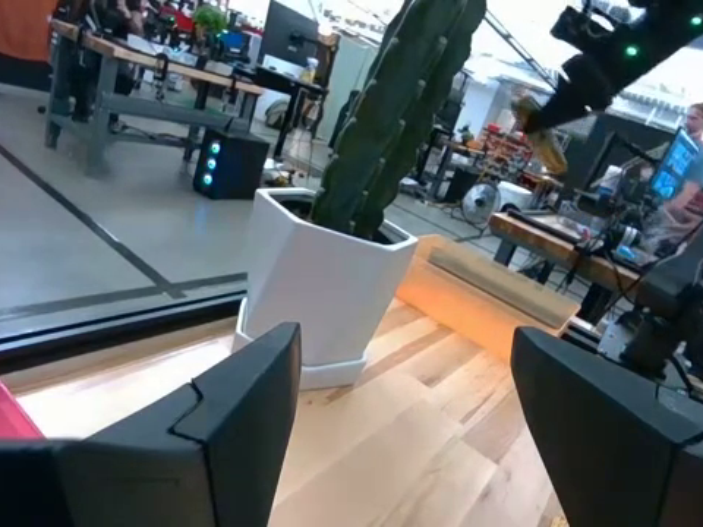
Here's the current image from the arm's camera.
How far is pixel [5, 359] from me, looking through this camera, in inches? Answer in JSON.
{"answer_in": 12.3}
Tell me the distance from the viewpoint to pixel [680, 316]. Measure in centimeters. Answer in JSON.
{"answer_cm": 61.6}
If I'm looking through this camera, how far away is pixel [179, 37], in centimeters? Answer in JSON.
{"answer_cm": 300.7}
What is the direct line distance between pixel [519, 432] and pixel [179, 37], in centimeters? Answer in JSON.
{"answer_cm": 324.9}
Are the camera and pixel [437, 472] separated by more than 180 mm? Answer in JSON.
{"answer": true}
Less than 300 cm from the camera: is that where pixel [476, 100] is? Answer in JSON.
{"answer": false}
